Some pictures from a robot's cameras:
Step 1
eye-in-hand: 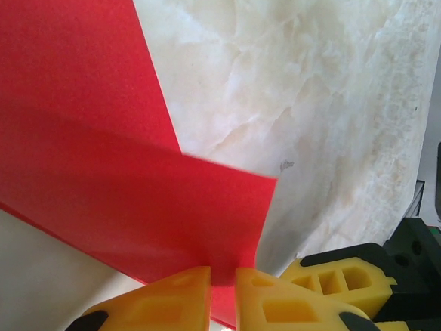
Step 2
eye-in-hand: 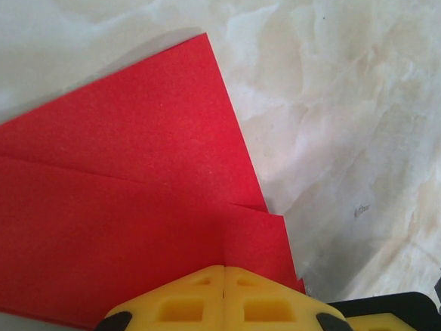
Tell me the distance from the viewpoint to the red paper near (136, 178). 0.071 metres
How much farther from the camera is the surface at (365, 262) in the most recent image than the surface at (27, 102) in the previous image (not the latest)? 0.093 metres
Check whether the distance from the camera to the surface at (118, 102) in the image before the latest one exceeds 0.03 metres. Yes
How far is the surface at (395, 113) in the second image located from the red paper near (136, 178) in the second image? 0.136 metres
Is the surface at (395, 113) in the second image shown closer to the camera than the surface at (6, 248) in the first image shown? No
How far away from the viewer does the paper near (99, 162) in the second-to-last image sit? 0.078 metres
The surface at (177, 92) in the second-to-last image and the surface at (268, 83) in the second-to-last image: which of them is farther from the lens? The surface at (268, 83) in the second-to-last image
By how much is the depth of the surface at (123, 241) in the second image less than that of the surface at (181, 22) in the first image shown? 0.024 metres
